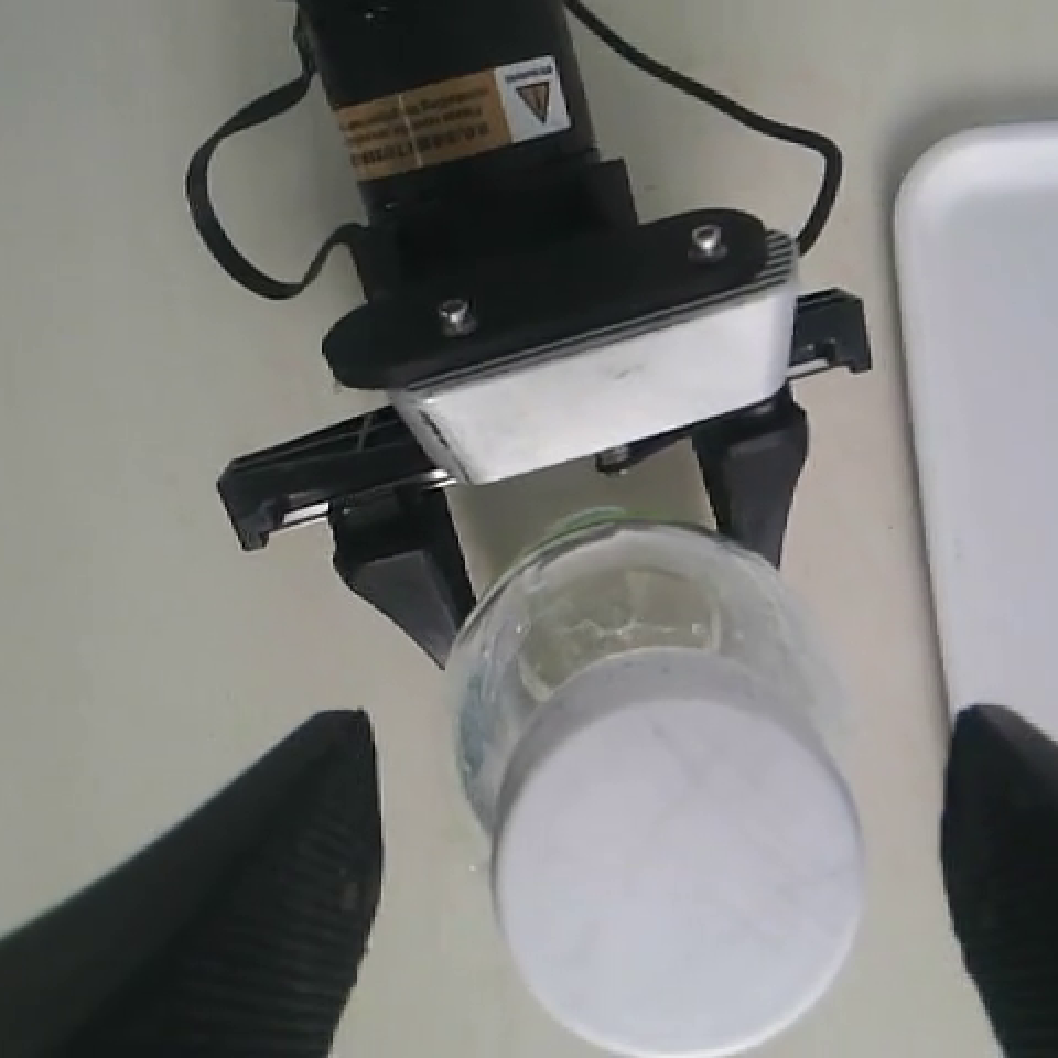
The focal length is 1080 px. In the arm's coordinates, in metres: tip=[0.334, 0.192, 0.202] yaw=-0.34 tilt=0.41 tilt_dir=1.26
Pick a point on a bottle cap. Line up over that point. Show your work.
Bottle cap: at (679, 884)
Going straight down, the gripper lands at: (668, 792)
Gap right in the image ≈ 0.001 m
Gap up in the image ≈ -0.007 m
Image right, in the arm's axes = (cos(yaw), sin(yaw)) = (cos(-0.34), sin(-0.34)) = (0.943, -0.333)
Image up, in the arm's axes = (-sin(yaw), cos(yaw)) = (0.333, 0.943)
Move = gap right * image right + gap up * image up = 0.001 * (0.943, -0.333) + (-0.007) * (0.333, 0.943) = (-0.001, -0.007) m
Goal = tip + move = (0.334, 0.192) + (-0.001, -0.007) = (0.333, 0.185) m
Distance to move = sqrt((-0.001)^2 + (-0.007)^2) = 0.007 m
Lined up before the move (within 0.02 m)? 0.007 < 0.02, so yes
